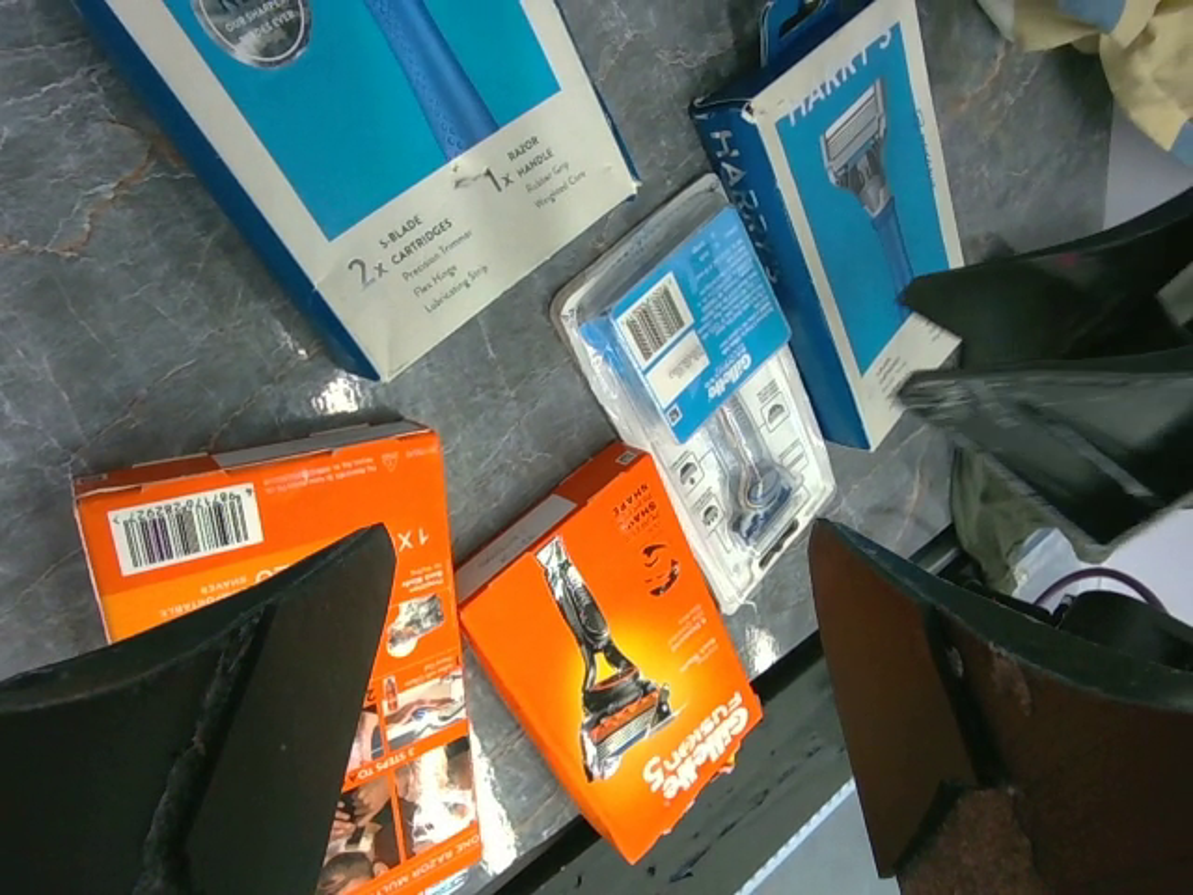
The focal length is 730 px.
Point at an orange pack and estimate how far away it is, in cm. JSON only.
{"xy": [593, 629], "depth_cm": 29.9}
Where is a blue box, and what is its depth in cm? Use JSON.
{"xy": [822, 144], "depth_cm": 31.1}
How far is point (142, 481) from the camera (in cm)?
19.3
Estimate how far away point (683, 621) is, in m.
0.33
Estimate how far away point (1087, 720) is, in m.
0.06
